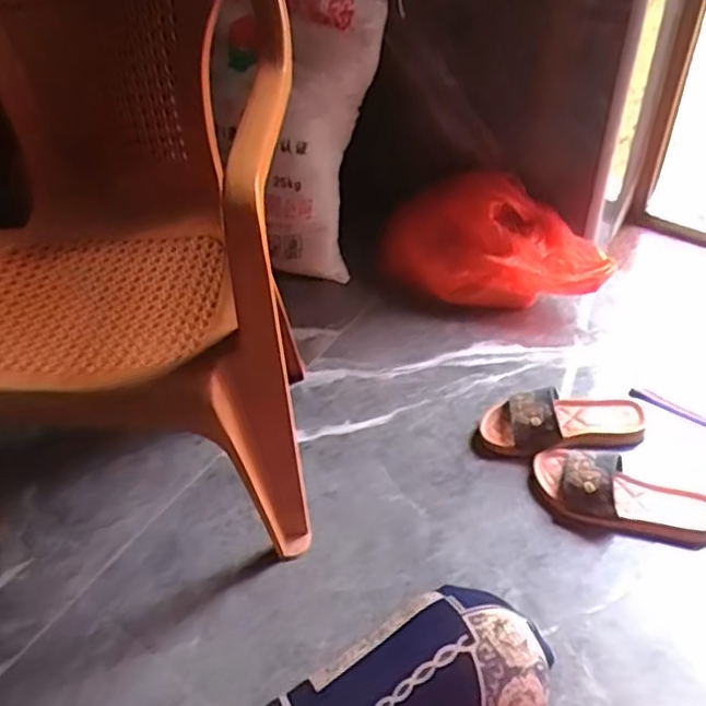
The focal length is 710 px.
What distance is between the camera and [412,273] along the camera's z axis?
118.7 centimetres

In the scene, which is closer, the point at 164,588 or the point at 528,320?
the point at 164,588

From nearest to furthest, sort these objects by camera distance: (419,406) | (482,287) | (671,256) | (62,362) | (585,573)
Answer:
(62,362) → (585,573) → (419,406) → (482,287) → (671,256)

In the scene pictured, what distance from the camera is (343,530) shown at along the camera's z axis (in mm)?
912

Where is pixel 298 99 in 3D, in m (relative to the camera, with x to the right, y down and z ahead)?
(-0.085, -0.396, 1.112)

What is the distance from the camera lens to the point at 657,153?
4.004 ft

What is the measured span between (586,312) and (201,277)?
2.179ft

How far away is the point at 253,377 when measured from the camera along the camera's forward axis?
0.70m

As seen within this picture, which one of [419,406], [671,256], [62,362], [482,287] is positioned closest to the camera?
[62,362]

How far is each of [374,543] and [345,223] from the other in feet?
1.85

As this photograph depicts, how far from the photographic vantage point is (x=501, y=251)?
1133mm

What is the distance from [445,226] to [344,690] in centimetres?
84.1

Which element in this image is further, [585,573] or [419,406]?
[419,406]

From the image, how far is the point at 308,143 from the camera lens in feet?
3.66

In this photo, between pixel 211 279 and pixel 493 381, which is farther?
pixel 493 381

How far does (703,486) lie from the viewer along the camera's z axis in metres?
0.91

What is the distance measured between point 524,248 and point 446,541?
493 millimetres

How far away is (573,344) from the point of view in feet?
3.70

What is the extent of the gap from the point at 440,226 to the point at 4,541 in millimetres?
779

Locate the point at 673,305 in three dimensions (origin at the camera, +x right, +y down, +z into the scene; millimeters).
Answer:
(541, -80, 1198)

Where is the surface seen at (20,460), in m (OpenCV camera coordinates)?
(-0.508, 0.164, 1.086)

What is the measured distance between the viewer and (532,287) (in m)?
1.16

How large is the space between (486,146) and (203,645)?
0.96 m
